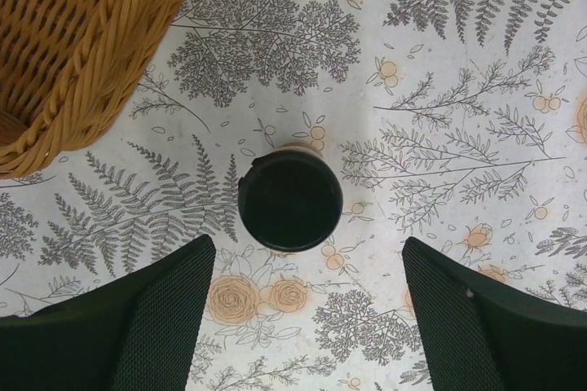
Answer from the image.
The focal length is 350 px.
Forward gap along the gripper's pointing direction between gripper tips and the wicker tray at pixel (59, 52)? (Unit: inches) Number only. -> 4.7
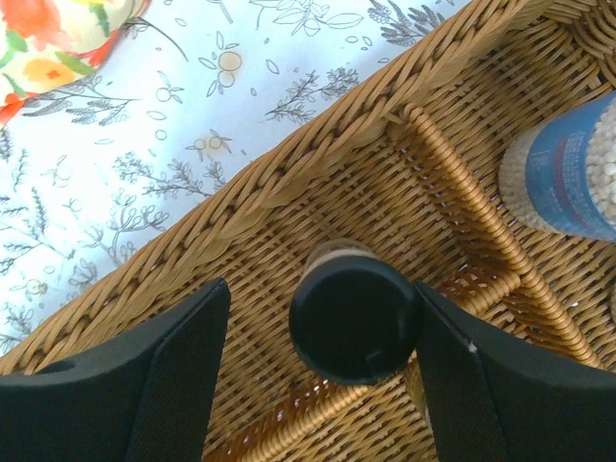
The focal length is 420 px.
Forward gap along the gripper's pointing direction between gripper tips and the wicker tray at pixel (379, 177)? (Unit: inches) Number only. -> 3.5
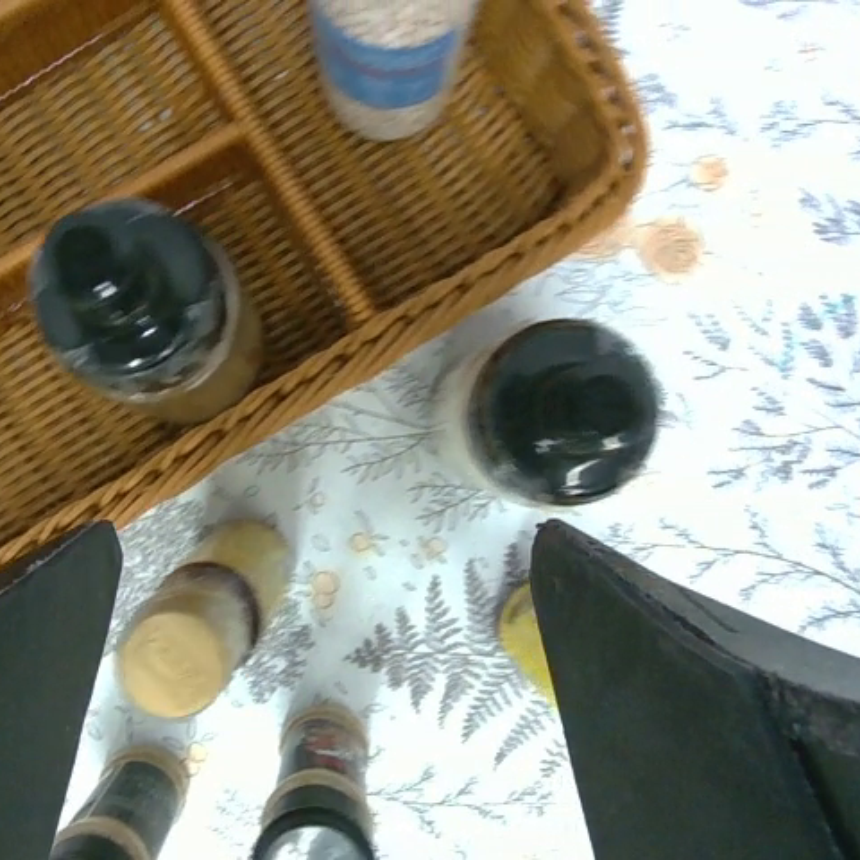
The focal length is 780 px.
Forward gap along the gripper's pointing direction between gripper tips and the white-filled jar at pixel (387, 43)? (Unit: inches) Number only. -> 6.8
